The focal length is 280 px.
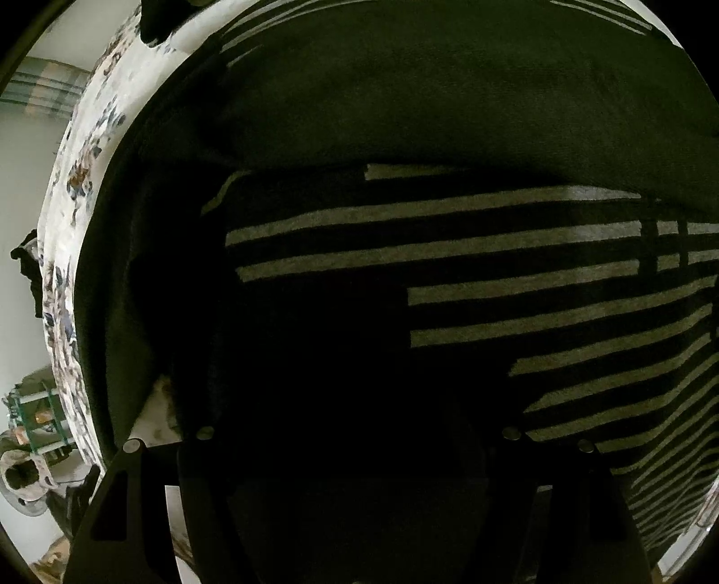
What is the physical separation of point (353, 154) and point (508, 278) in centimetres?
7.9

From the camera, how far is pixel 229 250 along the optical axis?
4.89 inches

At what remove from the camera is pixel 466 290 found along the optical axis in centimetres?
10.5

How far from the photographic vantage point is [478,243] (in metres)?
0.102

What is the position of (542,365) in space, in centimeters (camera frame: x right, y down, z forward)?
(7.2, 2.7, 10.0)

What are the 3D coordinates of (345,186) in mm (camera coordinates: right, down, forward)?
(-9, -46, 111)

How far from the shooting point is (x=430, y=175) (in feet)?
0.342

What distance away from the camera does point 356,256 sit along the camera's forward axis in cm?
11.2

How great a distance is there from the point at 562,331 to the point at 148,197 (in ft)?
0.706

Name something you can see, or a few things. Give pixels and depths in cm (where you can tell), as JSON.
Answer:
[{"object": "floral bedspread", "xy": [77, 188]}, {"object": "striped dark garment", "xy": [450, 269], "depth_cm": 10.5}, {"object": "pale wall", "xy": [27, 179]}]

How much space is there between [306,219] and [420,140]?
57 mm

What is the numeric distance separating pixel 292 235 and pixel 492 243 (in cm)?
8.1

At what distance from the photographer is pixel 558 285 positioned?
96 mm

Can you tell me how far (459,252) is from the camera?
0.104 metres

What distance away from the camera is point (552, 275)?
9.7 centimetres
